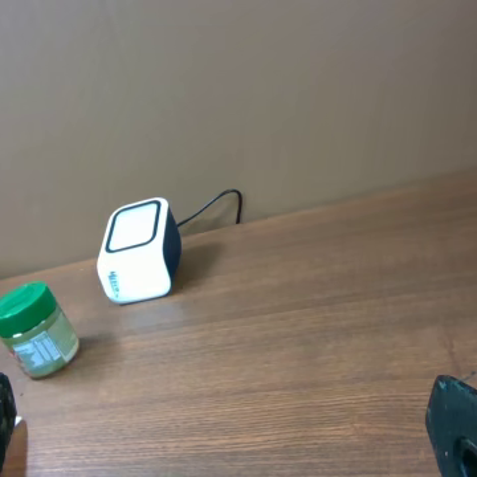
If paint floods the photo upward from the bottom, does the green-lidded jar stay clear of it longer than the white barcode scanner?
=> no
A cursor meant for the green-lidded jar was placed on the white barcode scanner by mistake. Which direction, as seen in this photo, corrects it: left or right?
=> left
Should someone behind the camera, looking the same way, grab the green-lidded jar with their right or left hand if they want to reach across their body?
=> right
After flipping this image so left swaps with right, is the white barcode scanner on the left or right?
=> right
